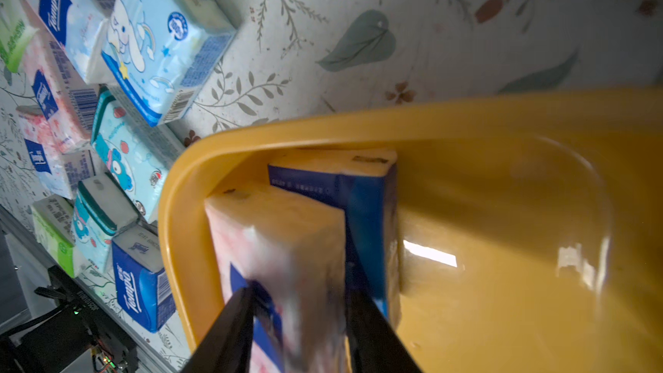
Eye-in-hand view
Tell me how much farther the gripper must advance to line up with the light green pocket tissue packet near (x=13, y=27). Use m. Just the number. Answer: 0.150
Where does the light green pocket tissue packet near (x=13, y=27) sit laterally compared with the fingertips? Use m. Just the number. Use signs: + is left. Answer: +0.221
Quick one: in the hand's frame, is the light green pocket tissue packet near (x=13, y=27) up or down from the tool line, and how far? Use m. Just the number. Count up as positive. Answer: +0.081
